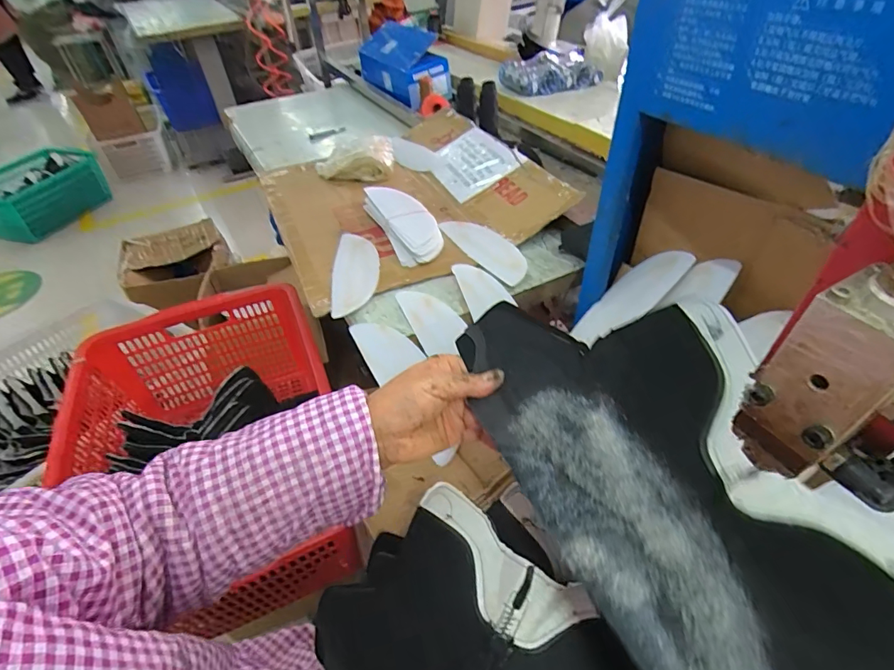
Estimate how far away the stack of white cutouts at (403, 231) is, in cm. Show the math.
Edge pixels: (375, 186), (427, 263)
True size ~ 16.2 cm
Size in pixels = sqrt((427 - 375)**2 + (263 - 186)**2) = 93 px
Focal length ~ 460 px
Depth = focal length * true size / size in pixels = 460 * 16.2 / 93 = 80.1 cm
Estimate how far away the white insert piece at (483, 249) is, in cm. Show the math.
Edge pixels: (445, 221), (521, 281)
True size ~ 16.1 cm
Size in pixels = sqrt((521 - 445)**2 + (281 - 221)**2) = 97 px
Depth = focal length * true size / size in pixels = 460 * 16.1 / 97 = 76.4 cm
